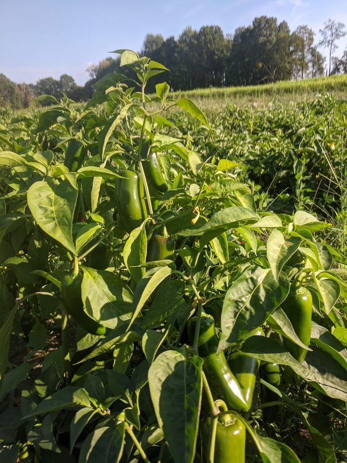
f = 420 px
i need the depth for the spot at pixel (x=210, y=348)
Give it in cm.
43.2
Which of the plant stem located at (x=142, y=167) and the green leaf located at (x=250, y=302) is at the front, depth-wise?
green leaf
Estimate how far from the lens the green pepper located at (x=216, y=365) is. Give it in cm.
42.3
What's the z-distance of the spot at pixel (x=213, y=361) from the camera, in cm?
42.3
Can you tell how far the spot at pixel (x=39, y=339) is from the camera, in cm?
68.6
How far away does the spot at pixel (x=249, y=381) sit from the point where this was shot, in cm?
45.9
